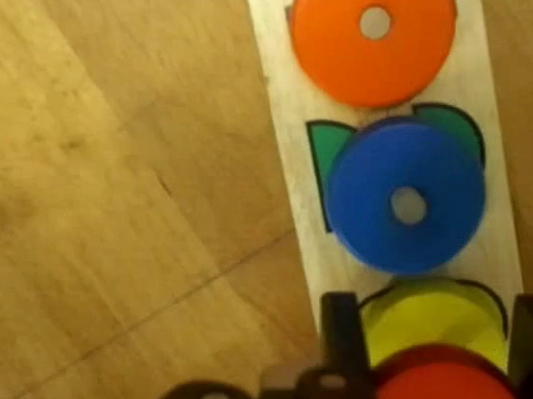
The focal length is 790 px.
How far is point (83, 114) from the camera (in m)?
0.206
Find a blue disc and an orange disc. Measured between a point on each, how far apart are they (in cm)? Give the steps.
Blue disc: pixel (401, 154), depth ≈ 18.6 cm
Orange disc: pixel (372, 67), depth ≈ 18.4 cm
Gap in the image plane ≈ 2.1 cm
Depth gap = 18.6 - 18.4 = 0.2 cm
Distance = √(gap in the image plane² + depth gap²) = √(2.1² + 0.2²) = 2.1 cm
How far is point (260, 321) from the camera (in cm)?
21.8
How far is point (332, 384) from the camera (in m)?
0.126
